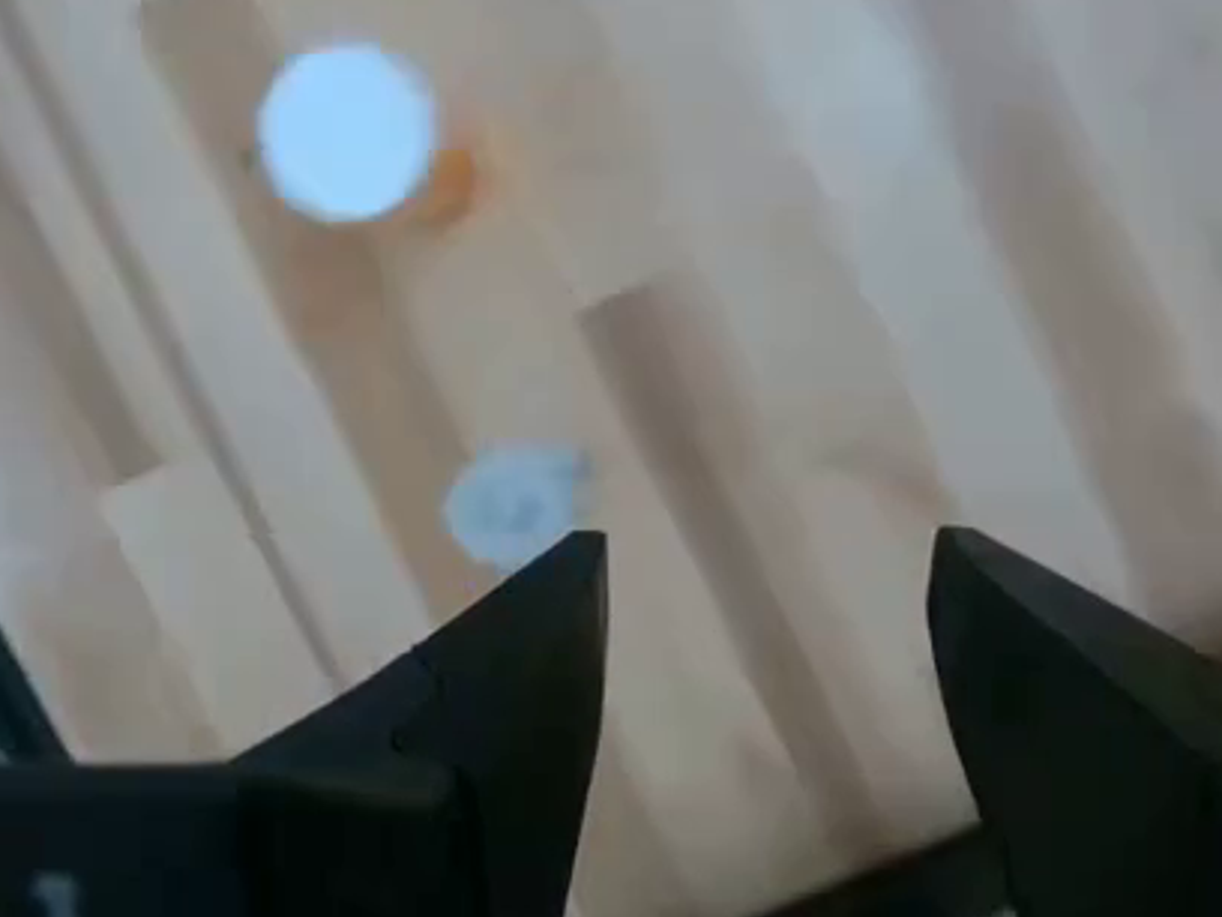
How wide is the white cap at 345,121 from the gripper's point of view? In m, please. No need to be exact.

0.05 metres

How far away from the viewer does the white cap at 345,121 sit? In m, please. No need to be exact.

0.25 metres

